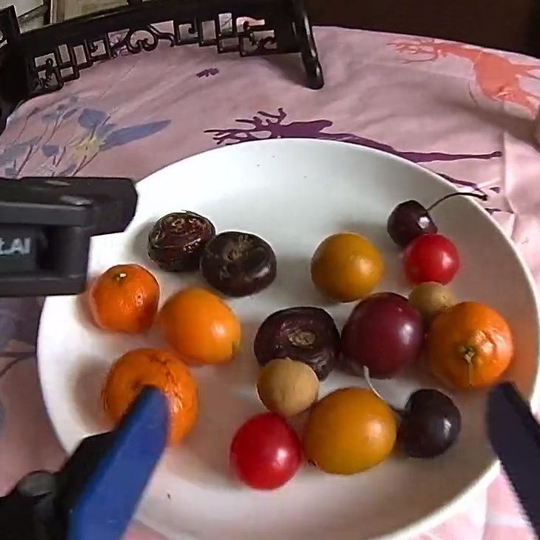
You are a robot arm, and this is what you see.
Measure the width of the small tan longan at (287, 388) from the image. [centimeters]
2.5
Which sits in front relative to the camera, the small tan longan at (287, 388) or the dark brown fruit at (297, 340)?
small tan longan
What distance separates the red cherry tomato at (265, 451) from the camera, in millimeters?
165
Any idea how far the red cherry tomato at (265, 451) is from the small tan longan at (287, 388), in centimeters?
2.7
